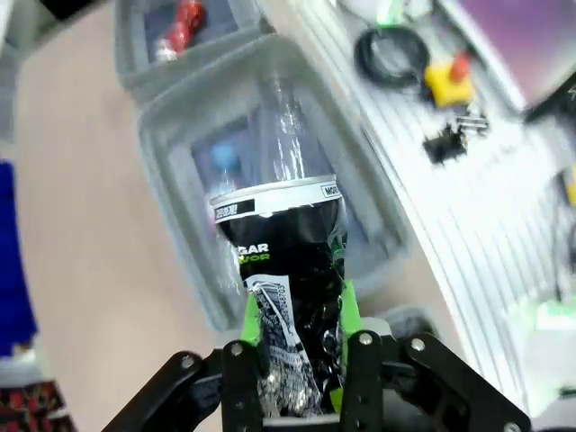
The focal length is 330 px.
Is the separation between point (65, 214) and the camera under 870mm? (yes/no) Yes.
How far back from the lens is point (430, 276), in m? 0.387m.
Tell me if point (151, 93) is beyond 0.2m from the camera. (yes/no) Yes.
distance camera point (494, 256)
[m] 0.514m.
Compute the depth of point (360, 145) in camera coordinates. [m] 0.322m.
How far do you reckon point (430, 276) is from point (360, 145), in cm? 19.5cm.
